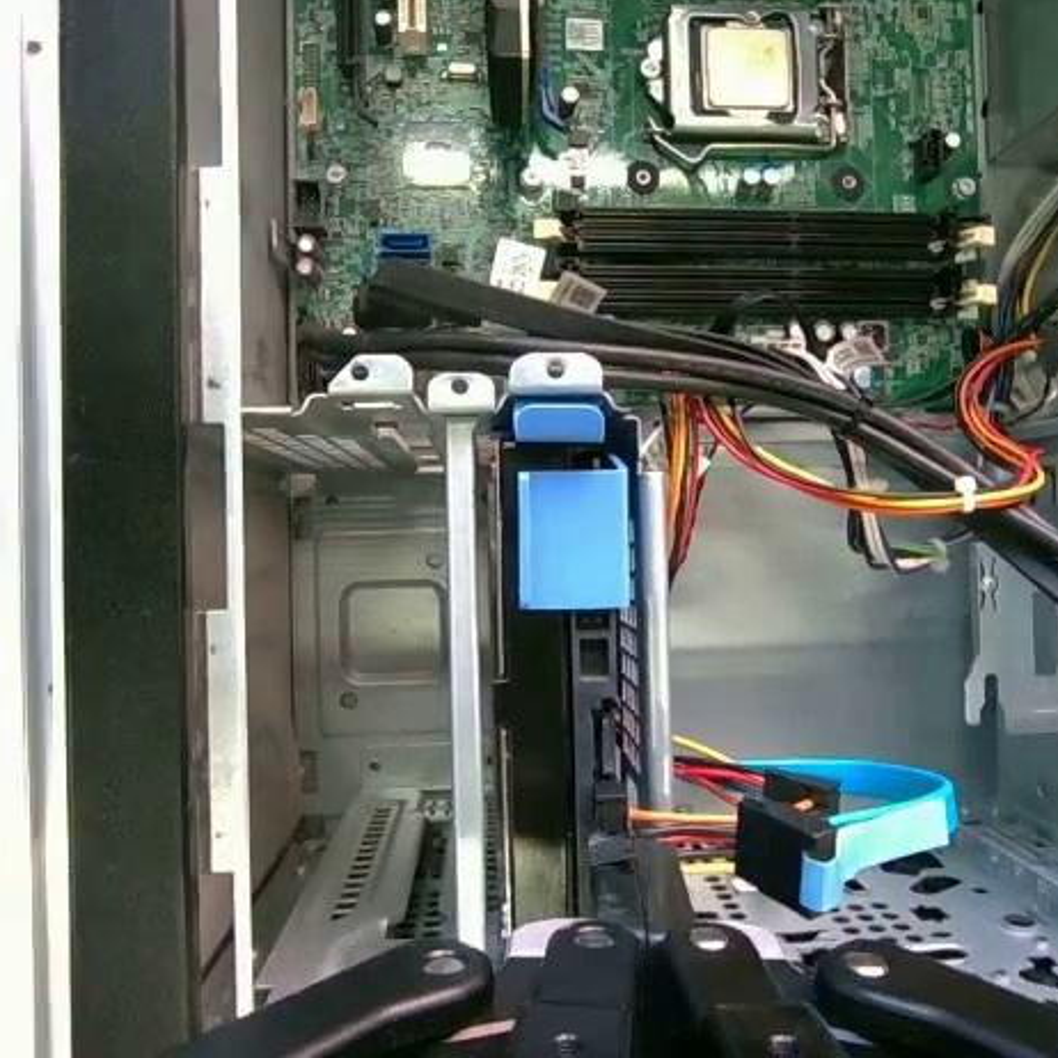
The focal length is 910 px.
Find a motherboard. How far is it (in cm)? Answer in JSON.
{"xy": [695, 136], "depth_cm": 31.5}
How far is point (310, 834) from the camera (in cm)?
30.7
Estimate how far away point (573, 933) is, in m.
0.12
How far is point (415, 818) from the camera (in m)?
0.28
